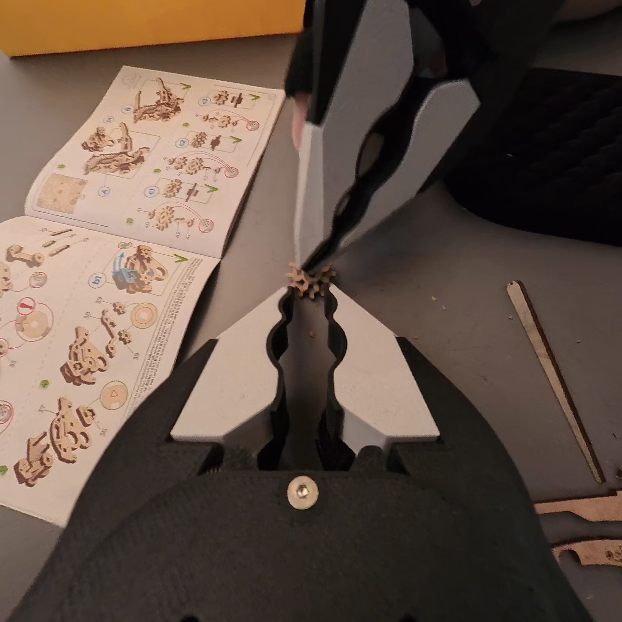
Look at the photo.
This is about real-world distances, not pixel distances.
Distance from the spot at pixel (x=542, y=122) to the spot at pixel (x=66, y=159)?
32.7 cm

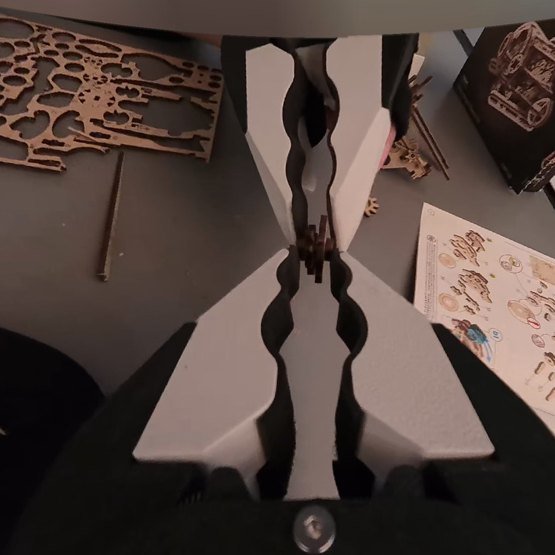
Distance from the spot at pixel (x=293, y=242) to the spot at pixel (x=470, y=180)?
26.5 cm

